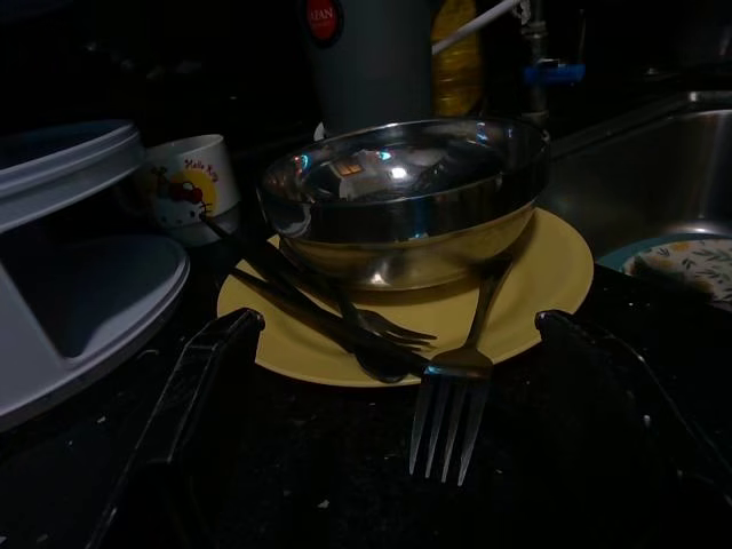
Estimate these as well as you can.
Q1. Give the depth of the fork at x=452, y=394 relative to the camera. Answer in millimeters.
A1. It's 170 mm away.

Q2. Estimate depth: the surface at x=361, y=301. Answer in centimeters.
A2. Around 27.1 cm.

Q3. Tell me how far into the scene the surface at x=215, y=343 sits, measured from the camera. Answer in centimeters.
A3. About 8.6 cm.

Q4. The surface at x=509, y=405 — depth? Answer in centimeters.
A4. 19.4 cm from the camera.

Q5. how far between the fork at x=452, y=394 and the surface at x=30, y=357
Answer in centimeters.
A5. It comes to 20.8 cm.

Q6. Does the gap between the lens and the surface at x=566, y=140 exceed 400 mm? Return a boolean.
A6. true

